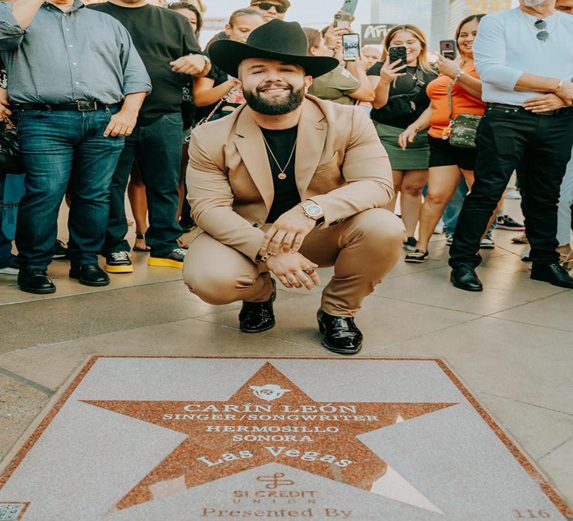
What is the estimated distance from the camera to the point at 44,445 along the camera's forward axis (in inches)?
80.6

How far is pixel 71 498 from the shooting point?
175 cm

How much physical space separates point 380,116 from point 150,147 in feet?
6.92

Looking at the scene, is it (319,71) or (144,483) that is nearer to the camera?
(144,483)

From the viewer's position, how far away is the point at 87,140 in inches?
165

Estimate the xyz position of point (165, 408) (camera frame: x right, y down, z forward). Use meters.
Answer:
(-0.44, 0.54, 2.36)

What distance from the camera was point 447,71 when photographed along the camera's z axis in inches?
188

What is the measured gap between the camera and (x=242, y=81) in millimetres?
3172

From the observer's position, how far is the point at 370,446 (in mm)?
2086

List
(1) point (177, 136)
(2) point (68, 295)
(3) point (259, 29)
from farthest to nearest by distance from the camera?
(1) point (177, 136) > (2) point (68, 295) > (3) point (259, 29)

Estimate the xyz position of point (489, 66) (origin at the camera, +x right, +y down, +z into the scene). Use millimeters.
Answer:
(1317, -1257, 4172)

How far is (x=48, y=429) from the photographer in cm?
215

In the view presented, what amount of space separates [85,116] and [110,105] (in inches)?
9.2

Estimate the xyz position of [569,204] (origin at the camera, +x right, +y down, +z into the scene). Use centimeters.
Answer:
(214, -42, 486)

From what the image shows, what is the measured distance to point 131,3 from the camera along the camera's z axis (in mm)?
4684

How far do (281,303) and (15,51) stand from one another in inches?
87.7

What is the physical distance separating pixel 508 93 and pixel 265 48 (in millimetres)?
1994

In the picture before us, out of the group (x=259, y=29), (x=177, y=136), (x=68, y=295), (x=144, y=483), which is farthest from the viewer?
(x=177, y=136)

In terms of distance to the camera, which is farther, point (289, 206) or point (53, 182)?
point (53, 182)

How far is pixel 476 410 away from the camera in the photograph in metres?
2.39

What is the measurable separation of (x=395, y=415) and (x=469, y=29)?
3.88 metres

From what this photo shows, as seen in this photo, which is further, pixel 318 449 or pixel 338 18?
pixel 338 18

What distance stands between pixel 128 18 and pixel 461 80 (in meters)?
2.47
